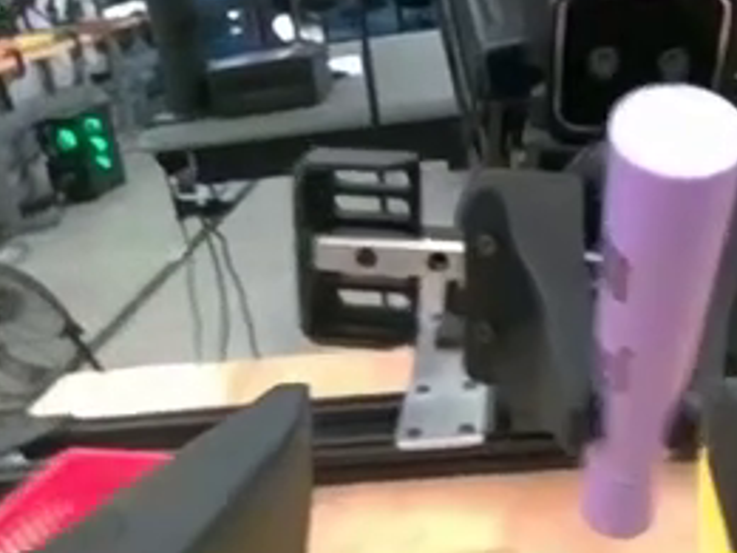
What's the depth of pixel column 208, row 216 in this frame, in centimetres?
About 104.6 centimetres

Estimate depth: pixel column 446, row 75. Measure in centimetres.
About 92.9 centimetres

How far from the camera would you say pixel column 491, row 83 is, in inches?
About 13.7 inches

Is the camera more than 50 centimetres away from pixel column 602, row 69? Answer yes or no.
No

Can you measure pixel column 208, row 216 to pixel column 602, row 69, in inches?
About 32.9 inches

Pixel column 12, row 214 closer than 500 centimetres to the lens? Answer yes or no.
Yes

